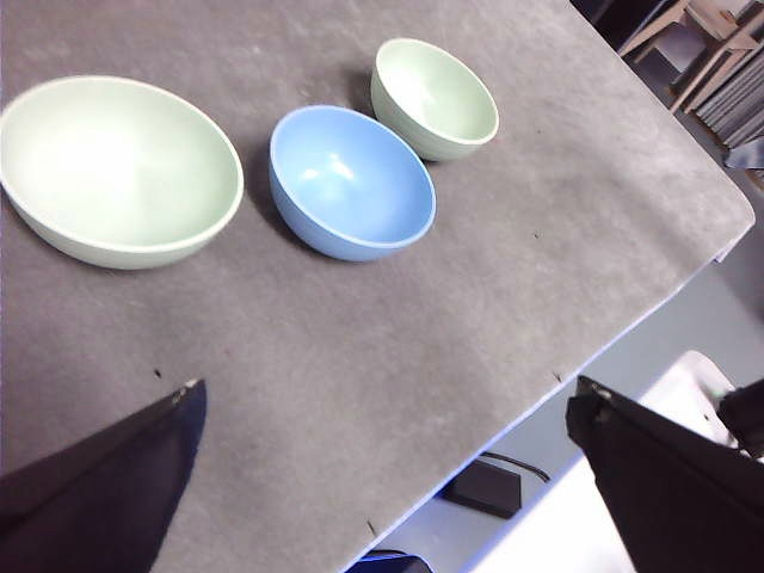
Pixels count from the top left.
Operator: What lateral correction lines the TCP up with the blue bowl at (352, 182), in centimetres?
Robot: left by 3.4 centimetres
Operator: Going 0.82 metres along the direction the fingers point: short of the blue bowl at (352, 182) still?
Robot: no
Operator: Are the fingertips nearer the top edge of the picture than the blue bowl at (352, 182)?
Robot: no
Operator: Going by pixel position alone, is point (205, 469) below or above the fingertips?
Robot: below
